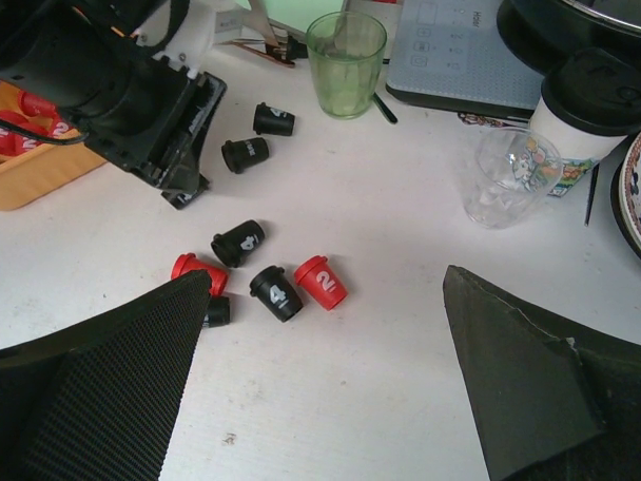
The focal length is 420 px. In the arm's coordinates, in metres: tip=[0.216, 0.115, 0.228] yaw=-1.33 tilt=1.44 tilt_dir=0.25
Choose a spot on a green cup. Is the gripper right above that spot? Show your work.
Green cup: at (346, 40)
Going straight down, the gripper lands at: (334, 395)
Gap right in the picture ~ 0.020 m
Gap up in the picture ~ 0.358 m
Picture right, in the arm's axes = (cos(yaw), sin(yaw)) = (cos(-1.33), sin(-1.33)) = (0.238, -0.971)
Picture up, in the arm's axes = (-sin(yaw), cos(yaw)) = (0.971, 0.238)
Move = gap right * picture right + gap up * picture up = 0.020 * (0.238, -0.971) + 0.358 * (0.971, 0.238) = (0.352, 0.066) m
Goal = tip + move = (0.216, 0.115) + (0.352, 0.066) = (0.568, 0.181) m
Length of the move = sqrt(0.352**2 + 0.066**2) = 0.358 m
Lined up (within 0.02 m)? 0.358 >= 0.02, so no
